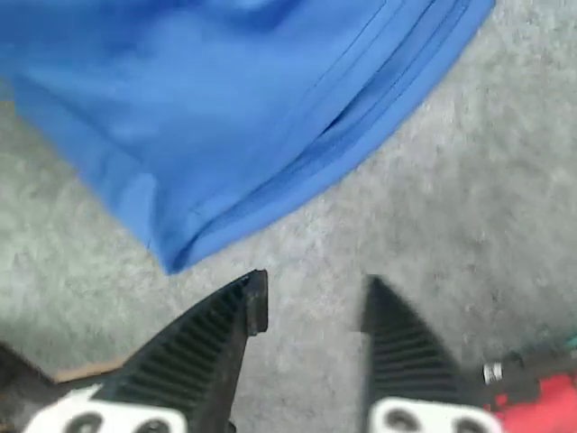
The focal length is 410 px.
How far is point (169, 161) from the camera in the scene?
0.206 m

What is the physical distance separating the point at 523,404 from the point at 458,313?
5.6 cm

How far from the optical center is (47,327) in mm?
226

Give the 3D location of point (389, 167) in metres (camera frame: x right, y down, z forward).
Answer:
(0.049, -0.026, 0.216)

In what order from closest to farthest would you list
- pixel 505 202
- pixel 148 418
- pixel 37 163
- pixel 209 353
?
pixel 148 418, pixel 209 353, pixel 37 163, pixel 505 202

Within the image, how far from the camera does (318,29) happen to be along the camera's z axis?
7.70 inches

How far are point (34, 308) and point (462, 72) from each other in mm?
258

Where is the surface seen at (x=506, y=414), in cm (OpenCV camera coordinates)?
(11.1, 10.5, 21.6)

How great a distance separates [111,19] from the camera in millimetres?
187

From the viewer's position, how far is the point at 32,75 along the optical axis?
0.191 m

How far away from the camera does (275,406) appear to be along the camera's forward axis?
25.2 centimetres

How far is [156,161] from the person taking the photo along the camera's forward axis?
206 millimetres

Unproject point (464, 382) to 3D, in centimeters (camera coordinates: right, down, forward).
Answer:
(3.5, 3.4, 8.4)

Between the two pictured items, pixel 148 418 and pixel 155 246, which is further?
pixel 155 246

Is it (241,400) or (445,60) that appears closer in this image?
(445,60)

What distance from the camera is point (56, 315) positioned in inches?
8.84

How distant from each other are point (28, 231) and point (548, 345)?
1.010ft

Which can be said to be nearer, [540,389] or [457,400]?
[457,400]

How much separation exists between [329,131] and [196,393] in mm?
153

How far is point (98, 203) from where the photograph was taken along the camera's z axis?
20.9 cm

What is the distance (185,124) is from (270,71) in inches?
1.94

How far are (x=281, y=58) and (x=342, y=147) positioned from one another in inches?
2.09

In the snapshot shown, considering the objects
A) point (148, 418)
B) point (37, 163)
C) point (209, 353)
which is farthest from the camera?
point (37, 163)
